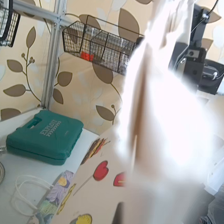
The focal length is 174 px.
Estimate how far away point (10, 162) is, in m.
0.527
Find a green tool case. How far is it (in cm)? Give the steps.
Location: (46, 138)
Endpoints: (18, 127), (74, 146)
Apparent size = √((74 - 18)² + (146 - 127)²) = 59 px
Actual size ≈ 19.7 cm
Distance from the camera = focal length × actual size / apparent size = 174 × 19.7 / 59 = 58.1 cm
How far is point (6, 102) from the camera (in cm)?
70.8
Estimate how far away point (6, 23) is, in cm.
43.2
